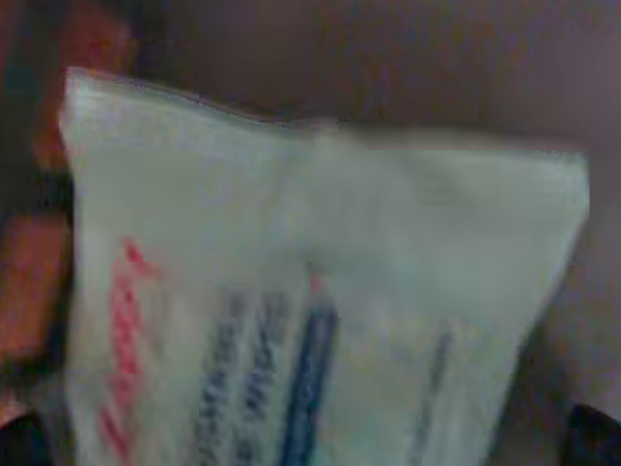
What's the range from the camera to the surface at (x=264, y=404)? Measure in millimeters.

82 mm.

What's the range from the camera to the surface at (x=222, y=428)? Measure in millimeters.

83 mm.

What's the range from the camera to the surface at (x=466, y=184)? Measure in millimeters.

89 mm.

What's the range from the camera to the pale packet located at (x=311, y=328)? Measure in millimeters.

82 mm.

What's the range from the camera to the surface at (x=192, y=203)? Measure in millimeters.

90 mm.

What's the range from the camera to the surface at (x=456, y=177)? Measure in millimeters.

89 mm.

